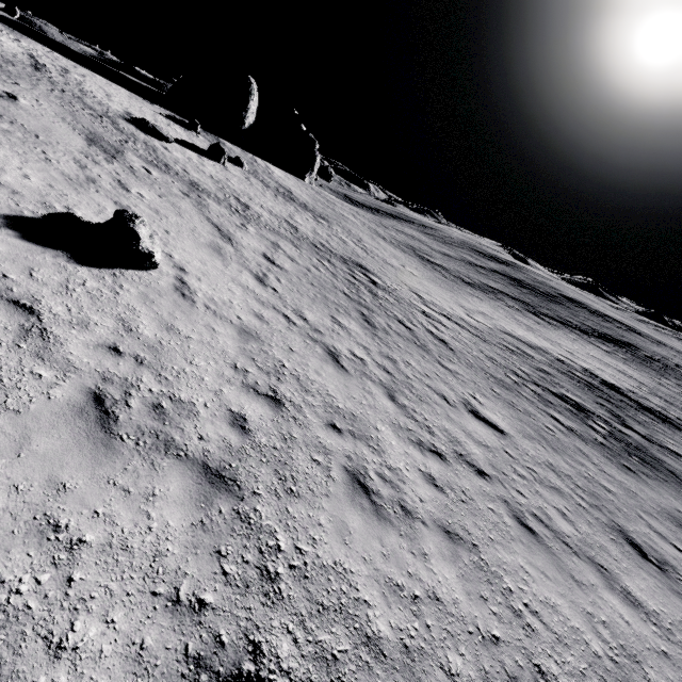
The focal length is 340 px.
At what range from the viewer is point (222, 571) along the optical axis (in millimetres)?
3771

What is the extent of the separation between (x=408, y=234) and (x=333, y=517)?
54845 millimetres

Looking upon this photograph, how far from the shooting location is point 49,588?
2.96m

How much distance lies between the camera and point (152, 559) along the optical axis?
3.53m

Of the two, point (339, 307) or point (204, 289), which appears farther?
point (339, 307)

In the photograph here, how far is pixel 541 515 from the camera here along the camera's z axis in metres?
7.98

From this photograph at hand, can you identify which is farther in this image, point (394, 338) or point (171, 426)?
point (394, 338)

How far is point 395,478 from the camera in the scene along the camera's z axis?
659 centimetres

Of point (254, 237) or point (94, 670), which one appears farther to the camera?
point (254, 237)

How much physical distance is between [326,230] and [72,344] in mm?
24991

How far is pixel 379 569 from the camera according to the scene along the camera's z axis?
15.7ft

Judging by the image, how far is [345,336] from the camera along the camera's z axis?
443 inches

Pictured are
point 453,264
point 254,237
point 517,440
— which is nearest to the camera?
point 517,440

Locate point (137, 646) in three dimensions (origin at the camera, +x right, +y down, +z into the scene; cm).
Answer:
(-177, 266, 297)

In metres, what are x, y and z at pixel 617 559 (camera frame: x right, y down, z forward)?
(6.42, 5.08, 7.91)

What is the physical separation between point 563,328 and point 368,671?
40.4 metres

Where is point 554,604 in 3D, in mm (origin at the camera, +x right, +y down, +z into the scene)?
(3671, 4532, 5859)

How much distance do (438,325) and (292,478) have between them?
49.8 feet

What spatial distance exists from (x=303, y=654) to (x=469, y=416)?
334 inches

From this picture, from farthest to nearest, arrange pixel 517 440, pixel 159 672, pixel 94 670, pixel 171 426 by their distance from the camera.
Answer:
1. pixel 517 440
2. pixel 171 426
3. pixel 159 672
4. pixel 94 670

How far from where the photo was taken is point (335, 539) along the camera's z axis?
15.8 feet

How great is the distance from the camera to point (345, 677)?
140 inches

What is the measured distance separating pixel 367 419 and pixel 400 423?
107cm
